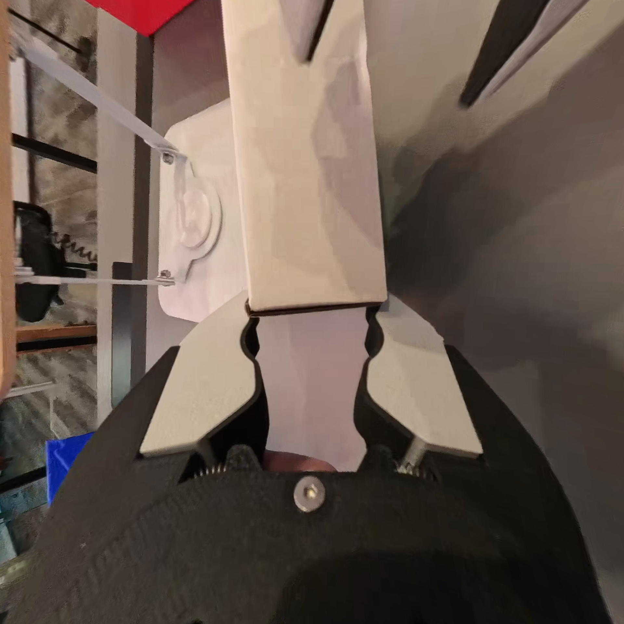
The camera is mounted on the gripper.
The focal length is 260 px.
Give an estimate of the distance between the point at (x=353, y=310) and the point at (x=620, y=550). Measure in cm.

Roughly 17.9 cm.

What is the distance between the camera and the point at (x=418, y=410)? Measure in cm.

6.8 cm, roughly.

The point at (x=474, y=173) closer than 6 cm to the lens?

No

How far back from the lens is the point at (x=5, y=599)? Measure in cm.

Its depth is about 349.0 cm.

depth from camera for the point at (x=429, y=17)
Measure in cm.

It's roughly 16.0 cm from the lens.

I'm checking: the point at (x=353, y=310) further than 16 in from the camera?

No

